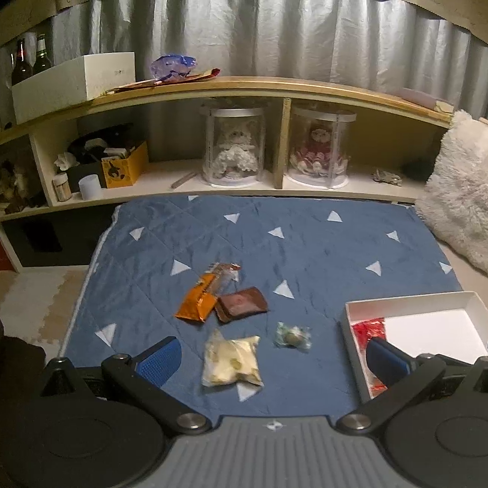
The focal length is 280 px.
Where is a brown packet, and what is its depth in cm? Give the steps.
Position in the image: (248, 302)
Opposite edges: (215, 311), (264, 297)
Span in pixels = sqrt((264 - 215)^2 + (311 - 297)^2) = 51 px
Actual span ≈ 8.7 cm
Distance from the camera = focal length * actual span / span in pixels = 280 * 8.7 / 51 = 47.8 cm
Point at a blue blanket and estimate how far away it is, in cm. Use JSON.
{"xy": [312, 256], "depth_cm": 57.7}
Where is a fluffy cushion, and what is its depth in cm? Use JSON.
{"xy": [485, 195], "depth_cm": 53.0}
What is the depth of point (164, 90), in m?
0.49
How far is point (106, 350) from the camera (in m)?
0.38
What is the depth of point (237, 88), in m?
0.52
